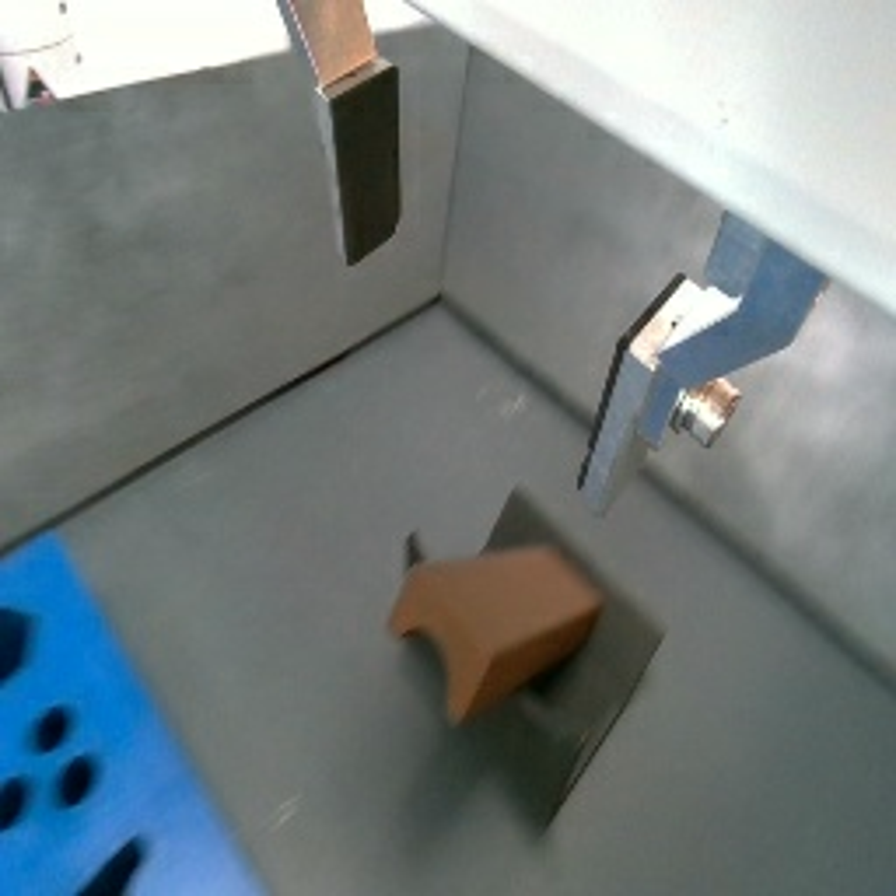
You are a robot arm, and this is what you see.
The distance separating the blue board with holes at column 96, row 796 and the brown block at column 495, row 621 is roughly 188 millimetres.
